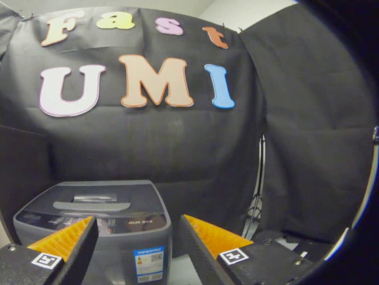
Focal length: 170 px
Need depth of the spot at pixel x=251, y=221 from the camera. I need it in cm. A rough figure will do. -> 59
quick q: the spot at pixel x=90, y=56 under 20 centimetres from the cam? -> no
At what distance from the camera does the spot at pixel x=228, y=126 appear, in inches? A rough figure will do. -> 21
